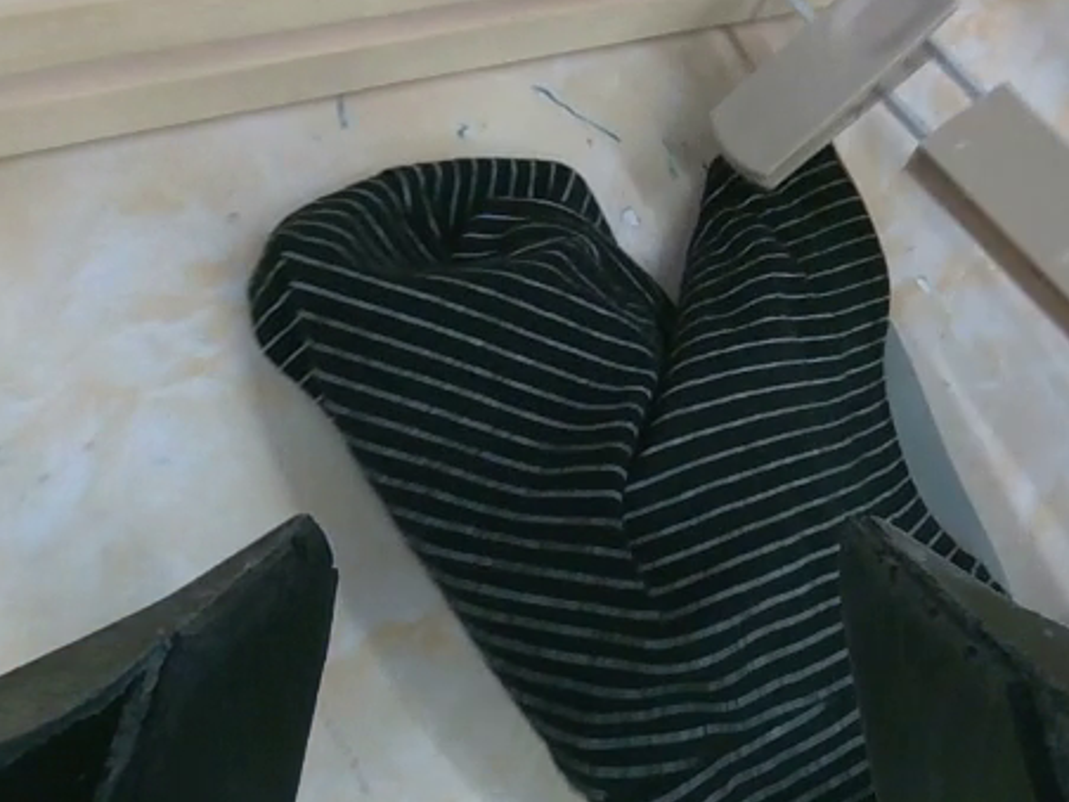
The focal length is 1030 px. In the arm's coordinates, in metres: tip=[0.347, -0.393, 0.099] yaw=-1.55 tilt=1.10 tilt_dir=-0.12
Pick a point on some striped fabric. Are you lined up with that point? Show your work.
Striped fabric: at (627, 448)
Going straight down, the gripper lands at: (523, 565)
Gap right in the image ≈ 0.020 m
Gap up in the image ≈ 0.023 m
Image right, in the arm's axes = (cos(yaw), sin(yaw)) = (cos(-1.55), sin(-1.55)) = (0.021, -1.000)
Image up, in the arm's axes = (-sin(yaw), cos(yaw)) = (1.000, 0.021)
Move = gap right × image right + gap up × image up = 0.020 × (0.021, -1.000) + 0.023 × (1.000, 0.021) = (0.023, -0.020) m
New position = tip + move = (0.347, -0.393) + (0.023, -0.020) = (0.370, -0.413) m
Distance to move = √(0.023² + (-0.020)²) = 0.030 m
Lined up (within 0.02 m)? 0.030 ≥ 0.02, so no
